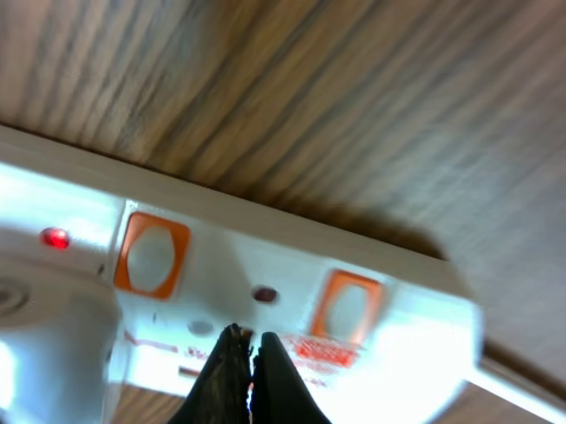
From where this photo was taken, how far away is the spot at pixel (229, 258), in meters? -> Its depth is about 0.096 meters.
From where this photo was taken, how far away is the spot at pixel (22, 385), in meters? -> Its depth is about 0.065 meters.
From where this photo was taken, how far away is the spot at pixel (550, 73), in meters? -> Its depth is about 0.096 meters.
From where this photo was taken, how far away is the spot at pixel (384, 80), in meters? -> Its depth is about 0.096 meters.
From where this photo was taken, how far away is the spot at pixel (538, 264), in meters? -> Its depth is about 0.129 meters.
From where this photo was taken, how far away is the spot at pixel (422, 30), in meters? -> Its depth is about 0.090 meters.
